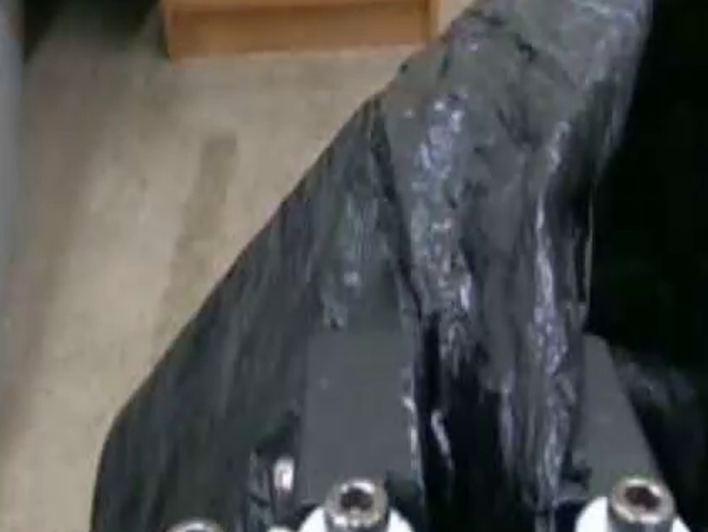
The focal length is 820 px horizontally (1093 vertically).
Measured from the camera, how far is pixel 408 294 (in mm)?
120

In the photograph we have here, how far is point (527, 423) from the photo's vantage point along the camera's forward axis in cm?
10.1

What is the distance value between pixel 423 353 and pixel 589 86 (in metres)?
0.044

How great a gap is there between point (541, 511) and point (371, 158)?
60 mm

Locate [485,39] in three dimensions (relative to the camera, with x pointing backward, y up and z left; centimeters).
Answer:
(-14.7, 3.0, -2.4)

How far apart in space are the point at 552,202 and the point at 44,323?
2.538ft

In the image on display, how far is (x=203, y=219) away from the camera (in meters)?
0.927

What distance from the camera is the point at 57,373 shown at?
29.99 inches

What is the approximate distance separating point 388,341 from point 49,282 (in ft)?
2.658

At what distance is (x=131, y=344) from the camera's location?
0.784m

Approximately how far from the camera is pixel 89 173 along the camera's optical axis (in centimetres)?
100.8

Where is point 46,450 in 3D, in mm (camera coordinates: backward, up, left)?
(-695, -118, 261)

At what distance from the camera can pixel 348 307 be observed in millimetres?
127

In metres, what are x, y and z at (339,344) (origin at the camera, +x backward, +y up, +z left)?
(-0.115, -0.008, 0.002)

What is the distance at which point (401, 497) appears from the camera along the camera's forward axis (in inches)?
3.69

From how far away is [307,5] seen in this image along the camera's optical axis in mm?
1206
